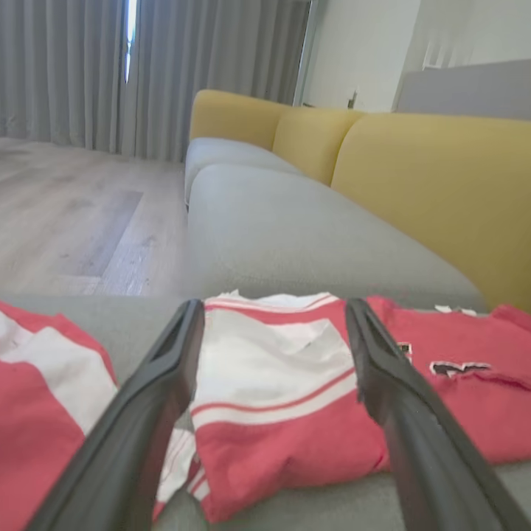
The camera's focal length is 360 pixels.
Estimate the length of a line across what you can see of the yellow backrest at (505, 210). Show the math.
Actual size: about 39.9 cm
Edge pixels: (485, 297), (526, 121)
Size in the image = sqrt((526 - 485)^2 + (297 - 121)^2) = 181 px
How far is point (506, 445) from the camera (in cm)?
24.0
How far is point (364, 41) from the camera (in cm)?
205.9
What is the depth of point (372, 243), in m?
0.751
